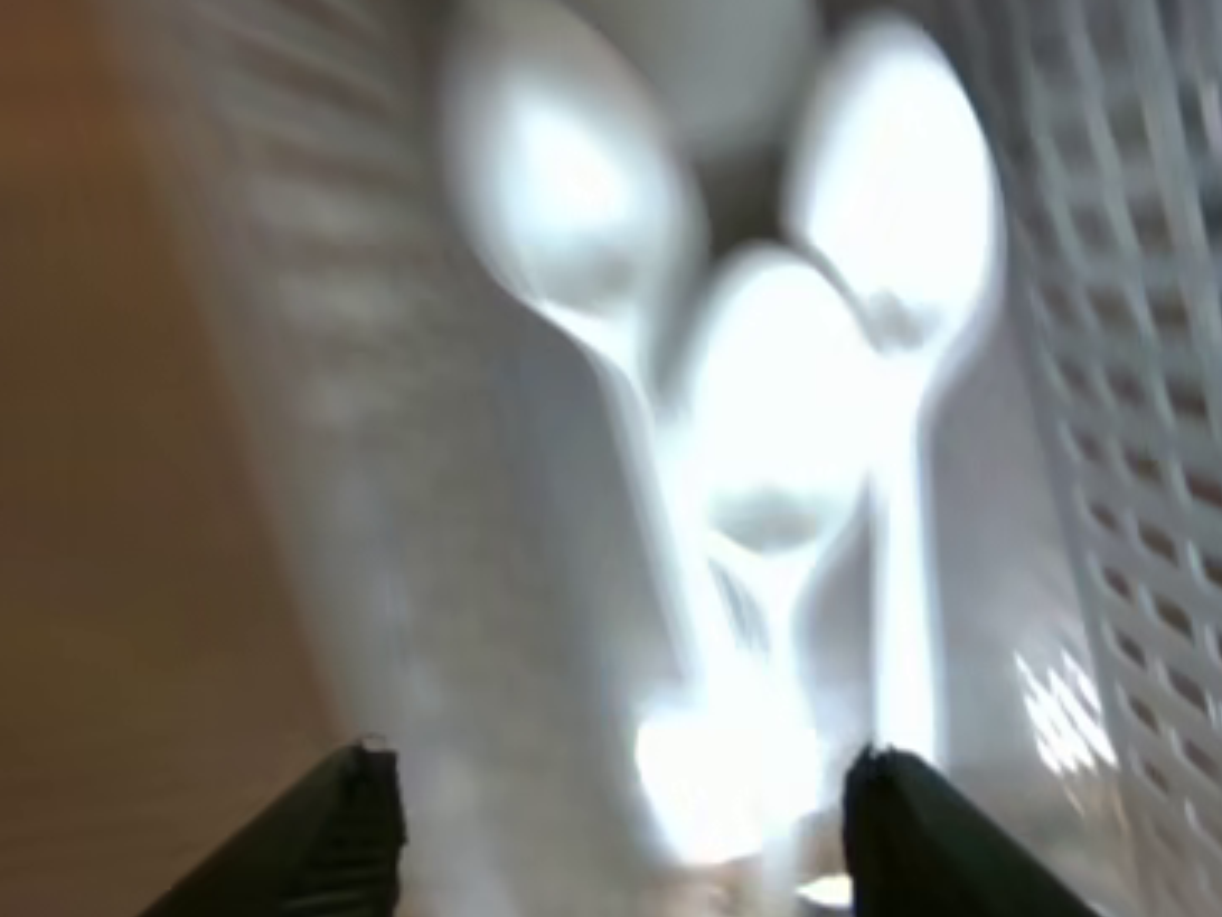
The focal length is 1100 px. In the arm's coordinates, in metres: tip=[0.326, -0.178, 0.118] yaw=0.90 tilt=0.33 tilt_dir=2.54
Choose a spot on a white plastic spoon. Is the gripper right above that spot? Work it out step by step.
White plastic spoon: pixel (887, 206)
Going straight down, the gripper lands at: (617, 504)
Offset right in the picture ≈ 0.049 m
Offset up in the picture ≈ 0.059 m
Picture right, in the arm's axes = (cos(yaw), sin(yaw)) = (cos(0.90), sin(0.90)) = (0.622, 0.783)
Picture up, in the arm's axes = (-sin(yaw), cos(yaw)) = (-0.783, 0.622)
Move = offset right · picture right + offset up · picture up = 0.049 · (0.622, 0.783) + 0.059 · (-0.783, 0.622) = (-0.016, 0.075) m
Target = tip + move = (0.326, -0.178) + (-0.016, 0.075) = (0.310, -0.103) m
Distance to move = √((-0.016)² + 0.075²) = 0.077 m
Lined up (within 0.02 m)? 0.077 ≥ 0.02, so no
